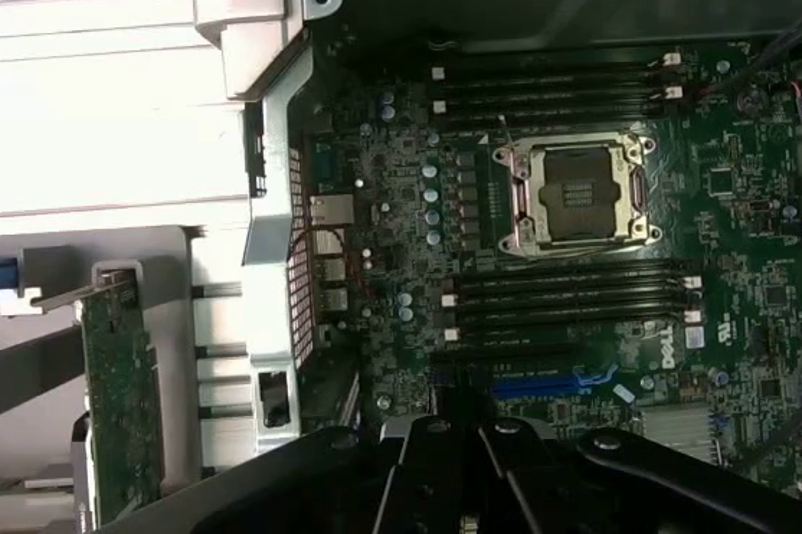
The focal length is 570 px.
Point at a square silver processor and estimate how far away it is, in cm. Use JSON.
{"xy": [579, 184], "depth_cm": 35.3}
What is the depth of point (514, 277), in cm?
35.3
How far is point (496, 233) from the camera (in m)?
0.35
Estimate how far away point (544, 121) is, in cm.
35.6
